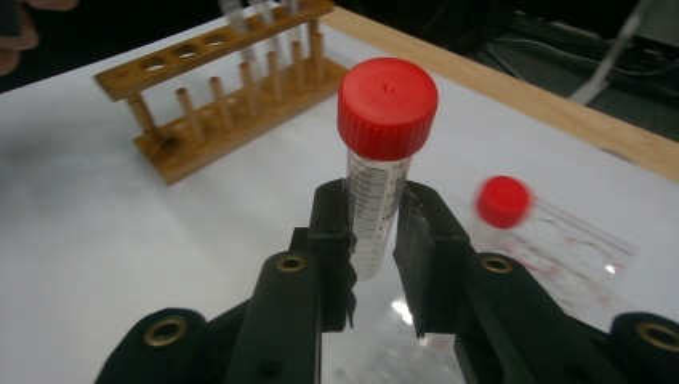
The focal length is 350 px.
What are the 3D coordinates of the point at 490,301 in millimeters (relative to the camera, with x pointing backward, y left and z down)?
(-60, -26, 19)

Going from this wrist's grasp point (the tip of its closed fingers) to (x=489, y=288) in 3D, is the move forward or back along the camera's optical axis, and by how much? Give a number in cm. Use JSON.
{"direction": "back", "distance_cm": 4.9}

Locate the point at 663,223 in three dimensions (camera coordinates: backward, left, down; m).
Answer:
(-0.282, -0.265, 0.026)

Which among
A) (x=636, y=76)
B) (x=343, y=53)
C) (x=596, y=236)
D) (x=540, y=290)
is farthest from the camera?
(x=636, y=76)

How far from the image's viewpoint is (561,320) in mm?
55

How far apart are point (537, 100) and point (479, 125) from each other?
0.124m

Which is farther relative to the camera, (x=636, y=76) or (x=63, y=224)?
(x=636, y=76)

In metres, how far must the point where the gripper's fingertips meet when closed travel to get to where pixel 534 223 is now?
0.137

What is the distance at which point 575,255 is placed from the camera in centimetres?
18.6

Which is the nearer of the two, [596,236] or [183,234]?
[596,236]

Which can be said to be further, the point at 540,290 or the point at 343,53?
the point at 343,53

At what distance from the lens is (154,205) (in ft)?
0.984

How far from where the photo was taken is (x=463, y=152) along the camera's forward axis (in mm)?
340

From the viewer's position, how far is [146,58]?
11.60 inches

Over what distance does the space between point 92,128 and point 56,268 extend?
174 millimetres

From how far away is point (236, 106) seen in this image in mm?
362

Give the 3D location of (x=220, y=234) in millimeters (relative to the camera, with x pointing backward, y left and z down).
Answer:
(-280, 96, 34)

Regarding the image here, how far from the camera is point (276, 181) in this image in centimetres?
31.8

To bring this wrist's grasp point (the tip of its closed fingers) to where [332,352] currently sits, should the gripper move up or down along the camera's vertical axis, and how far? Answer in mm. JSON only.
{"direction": "down", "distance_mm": 96}

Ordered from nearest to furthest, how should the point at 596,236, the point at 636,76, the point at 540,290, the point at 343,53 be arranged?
the point at 540,290
the point at 596,236
the point at 343,53
the point at 636,76

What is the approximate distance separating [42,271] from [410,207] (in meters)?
0.300

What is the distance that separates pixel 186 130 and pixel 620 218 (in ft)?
1.297

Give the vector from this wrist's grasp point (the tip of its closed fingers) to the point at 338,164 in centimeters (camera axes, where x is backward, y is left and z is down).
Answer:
(-21.9, 0.9, -3.3)

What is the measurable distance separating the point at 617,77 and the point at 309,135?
5.758 ft

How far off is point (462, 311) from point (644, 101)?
6.122 ft

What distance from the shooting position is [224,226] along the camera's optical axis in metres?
0.285

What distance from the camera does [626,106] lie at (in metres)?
1.402
